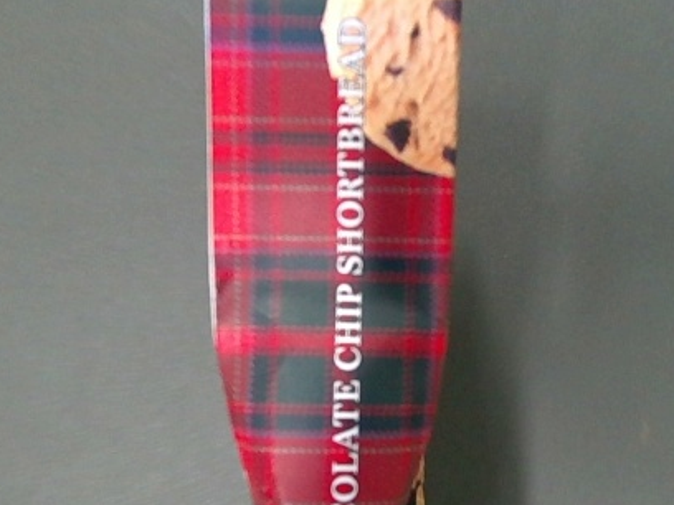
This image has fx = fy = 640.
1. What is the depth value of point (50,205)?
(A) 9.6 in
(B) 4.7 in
(A) 9.6 in
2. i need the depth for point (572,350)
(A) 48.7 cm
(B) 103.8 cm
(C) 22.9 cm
(C) 22.9 cm
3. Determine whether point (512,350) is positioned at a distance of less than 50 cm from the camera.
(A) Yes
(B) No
(A) Yes
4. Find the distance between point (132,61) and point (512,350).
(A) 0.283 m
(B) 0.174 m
(B) 0.174 m
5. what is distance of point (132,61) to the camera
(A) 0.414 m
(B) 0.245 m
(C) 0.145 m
(B) 0.245 m
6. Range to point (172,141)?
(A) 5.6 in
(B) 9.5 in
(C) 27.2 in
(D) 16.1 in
(B) 9.5 in
